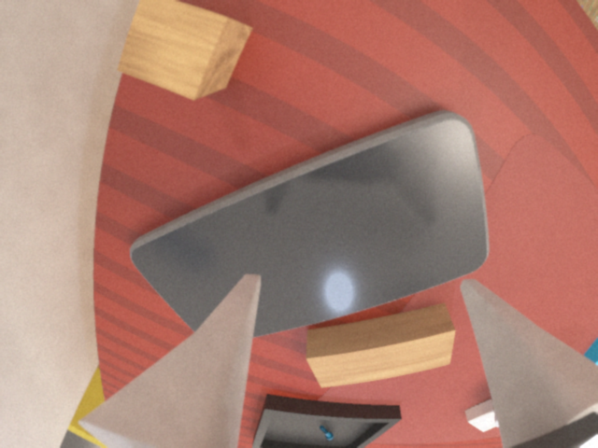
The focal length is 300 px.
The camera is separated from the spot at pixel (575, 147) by 0.091 m.
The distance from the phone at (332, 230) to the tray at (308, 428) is 0.222 m.
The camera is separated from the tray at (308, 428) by 0.231 m.
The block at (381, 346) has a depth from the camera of 0.131 m.
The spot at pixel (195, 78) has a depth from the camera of 0.065 m.
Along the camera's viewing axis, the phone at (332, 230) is 0.110 m out.
